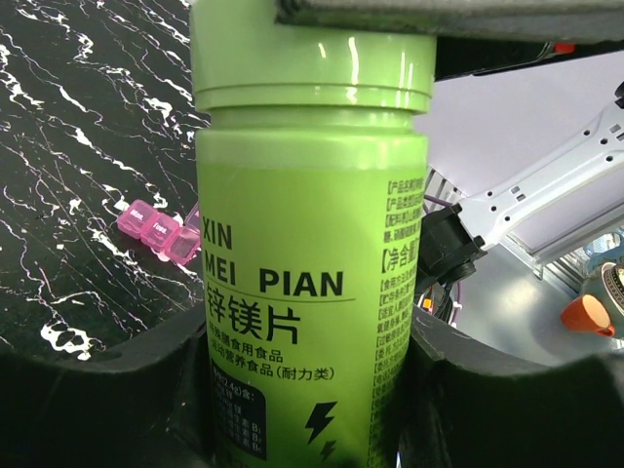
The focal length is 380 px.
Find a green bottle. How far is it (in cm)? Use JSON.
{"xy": [313, 155], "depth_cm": 6.1}
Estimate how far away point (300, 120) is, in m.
0.064
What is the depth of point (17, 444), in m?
0.040
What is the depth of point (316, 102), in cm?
6.2
